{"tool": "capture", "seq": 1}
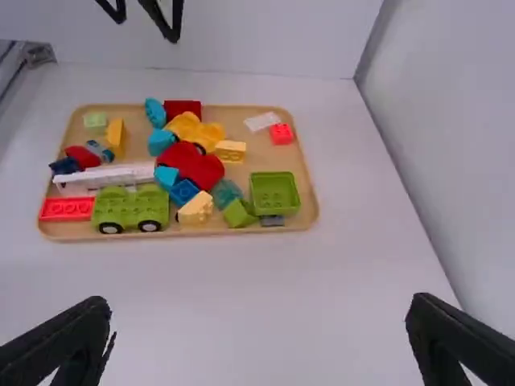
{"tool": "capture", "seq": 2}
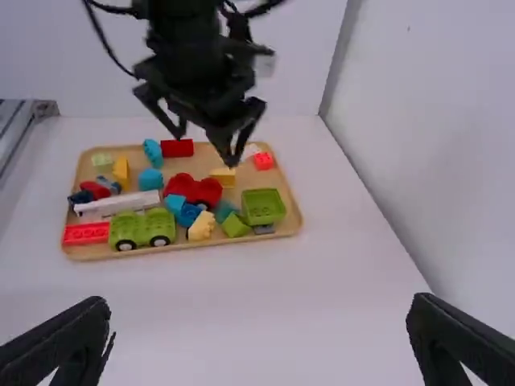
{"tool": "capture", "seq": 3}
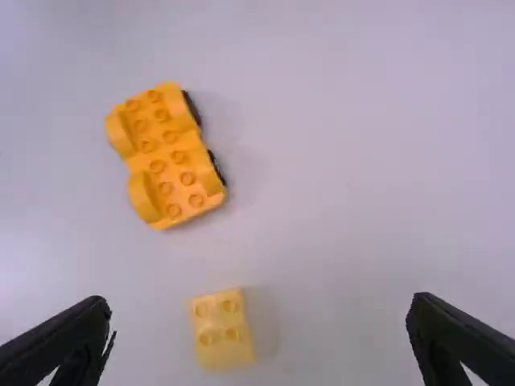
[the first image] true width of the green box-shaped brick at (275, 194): 7 centimetres
